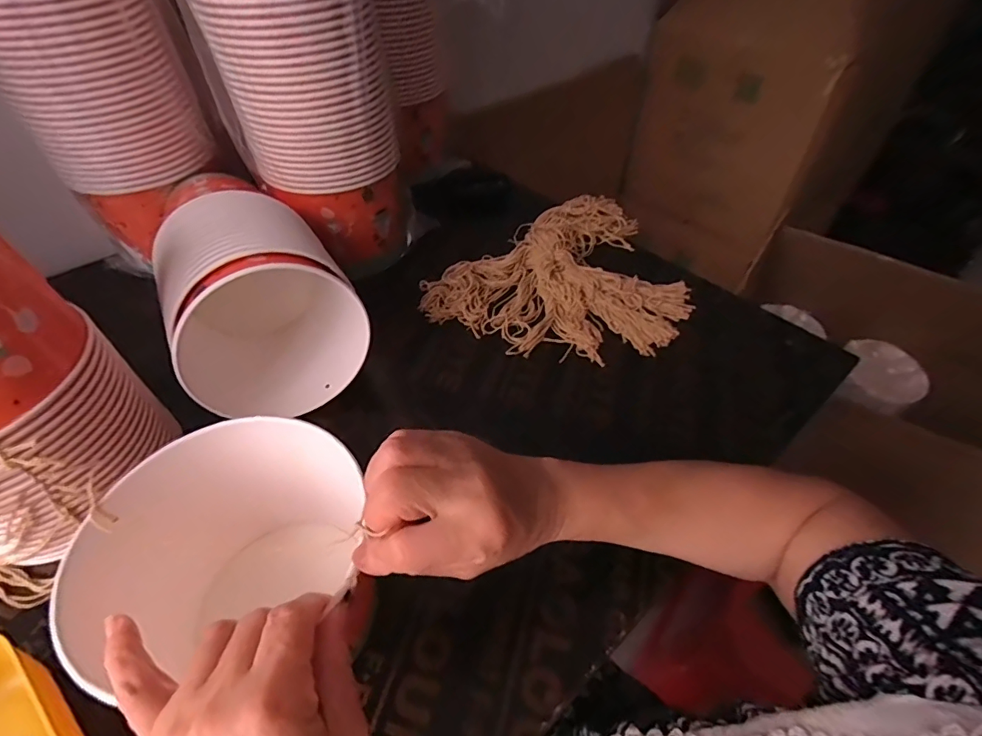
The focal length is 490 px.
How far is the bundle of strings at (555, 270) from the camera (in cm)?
62.2
